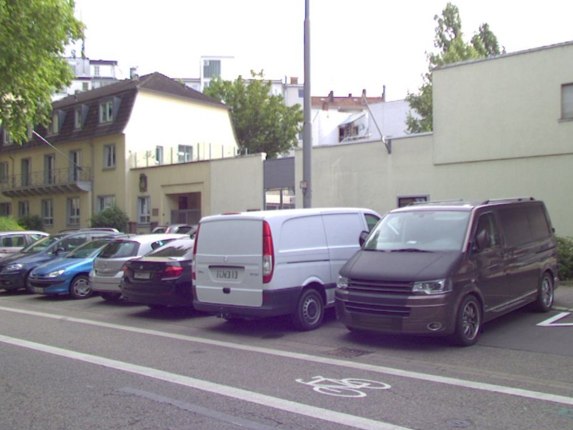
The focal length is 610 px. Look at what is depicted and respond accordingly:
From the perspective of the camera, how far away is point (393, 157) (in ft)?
86.8

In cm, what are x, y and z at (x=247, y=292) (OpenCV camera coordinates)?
(-58, 113, 909)

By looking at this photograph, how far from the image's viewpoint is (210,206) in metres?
34.3

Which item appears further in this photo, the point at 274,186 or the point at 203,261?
the point at 274,186

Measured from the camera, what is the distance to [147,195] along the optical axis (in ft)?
125

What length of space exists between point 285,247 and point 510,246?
3.33 m

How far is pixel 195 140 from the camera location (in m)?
43.6

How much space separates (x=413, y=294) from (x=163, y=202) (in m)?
30.8

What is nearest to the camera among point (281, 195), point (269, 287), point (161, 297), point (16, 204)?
point (269, 287)

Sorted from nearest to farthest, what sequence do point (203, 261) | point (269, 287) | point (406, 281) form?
point (406, 281)
point (269, 287)
point (203, 261)

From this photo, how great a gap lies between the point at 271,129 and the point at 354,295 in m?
43.0

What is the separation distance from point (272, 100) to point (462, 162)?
107 ft

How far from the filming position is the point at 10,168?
160ft

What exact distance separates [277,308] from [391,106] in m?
56.5

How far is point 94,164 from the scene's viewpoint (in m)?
41.1

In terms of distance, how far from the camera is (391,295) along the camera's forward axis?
7987 millimetres

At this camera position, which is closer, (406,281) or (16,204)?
(406,281)

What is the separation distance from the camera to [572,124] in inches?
858

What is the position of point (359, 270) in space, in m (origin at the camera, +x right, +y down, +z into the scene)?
(1.00, 0.74, 8.44)

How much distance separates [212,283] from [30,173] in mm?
41363

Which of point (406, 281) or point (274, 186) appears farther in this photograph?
point (274, 186)

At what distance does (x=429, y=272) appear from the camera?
777cm

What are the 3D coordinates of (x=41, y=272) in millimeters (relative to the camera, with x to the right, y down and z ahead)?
(-5747, 1298, 14234)
